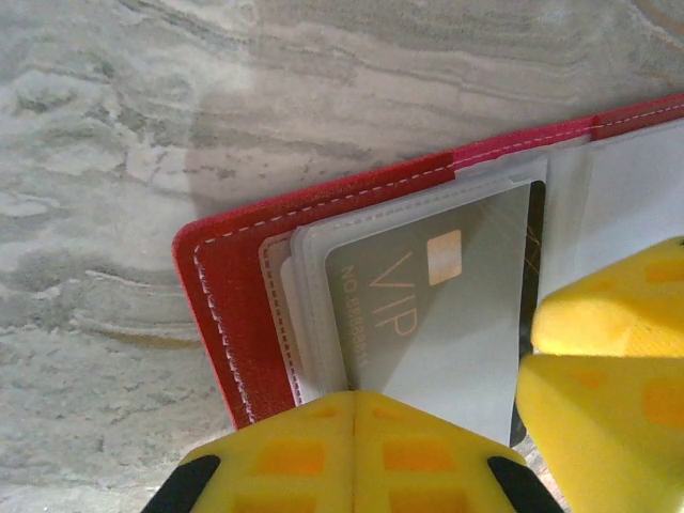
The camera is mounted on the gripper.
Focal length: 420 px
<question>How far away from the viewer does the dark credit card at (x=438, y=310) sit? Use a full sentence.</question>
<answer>The distance from the camera to the dark credit card at (x=438, y=310) is 97 mm.</answer>
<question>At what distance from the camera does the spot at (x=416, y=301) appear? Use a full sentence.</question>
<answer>The z-distance from the camera to the spot at (x=416, y=301) is 93 mm.</answer>
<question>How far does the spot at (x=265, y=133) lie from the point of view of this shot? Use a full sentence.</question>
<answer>The spot at (x=265, y=133) lies at roughly 74 mm from the camera.</answer>
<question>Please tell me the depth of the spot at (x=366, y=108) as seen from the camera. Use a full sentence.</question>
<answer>The camera sees the spot at (x=366, y=108) at a depth of 80 mm.</answer>
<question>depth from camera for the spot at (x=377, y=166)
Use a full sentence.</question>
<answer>In this image, the depth of the spot at (x=377, y=166) is roughly 86 mm.</answer>
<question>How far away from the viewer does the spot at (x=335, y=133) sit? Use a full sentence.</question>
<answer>From the viewpoint of this photo, the spot at (x=335, y=133) is 79 mm away.</answer>
